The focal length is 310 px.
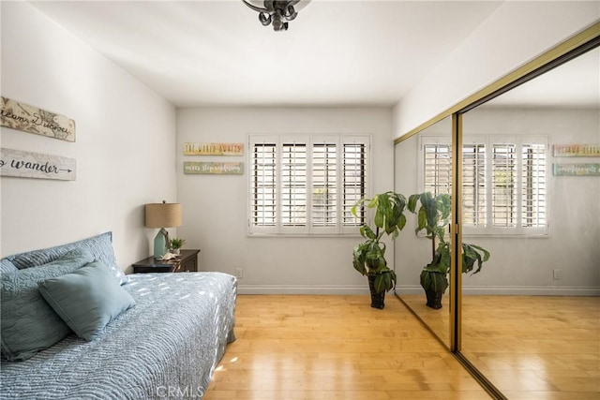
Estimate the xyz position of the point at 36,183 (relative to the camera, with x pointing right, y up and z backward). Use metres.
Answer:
(-1.75, 0.11, -2.03)

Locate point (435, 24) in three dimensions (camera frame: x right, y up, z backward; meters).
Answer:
(0.98, 1.27, -2.22)

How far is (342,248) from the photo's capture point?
434 cm

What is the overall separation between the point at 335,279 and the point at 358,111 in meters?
2.41

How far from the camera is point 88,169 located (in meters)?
2.54

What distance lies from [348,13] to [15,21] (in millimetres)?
2096

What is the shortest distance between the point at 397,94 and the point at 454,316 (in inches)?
101

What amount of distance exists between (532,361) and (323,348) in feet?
5.11

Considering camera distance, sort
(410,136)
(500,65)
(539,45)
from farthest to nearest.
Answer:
1. (410,136)
2. (500,65)
3. (539,45)

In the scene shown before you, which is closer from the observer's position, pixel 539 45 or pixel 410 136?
pixel 539 45

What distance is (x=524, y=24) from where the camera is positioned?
71.1 inches

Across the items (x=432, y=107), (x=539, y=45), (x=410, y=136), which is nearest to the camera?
(x=539, y=45)

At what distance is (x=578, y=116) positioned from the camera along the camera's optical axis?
1.53 metres

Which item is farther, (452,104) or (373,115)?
(373,115)

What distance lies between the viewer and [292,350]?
2.76m

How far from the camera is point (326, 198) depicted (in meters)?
4.30

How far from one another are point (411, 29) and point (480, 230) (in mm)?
1606

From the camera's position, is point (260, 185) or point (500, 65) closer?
point (500, 65)

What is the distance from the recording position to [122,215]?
3.04 metres

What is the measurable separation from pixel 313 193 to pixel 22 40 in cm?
319

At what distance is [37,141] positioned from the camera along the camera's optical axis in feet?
6.71

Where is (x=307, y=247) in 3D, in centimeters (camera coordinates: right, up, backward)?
(11, -68, -434)

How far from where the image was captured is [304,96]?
3.79 meters
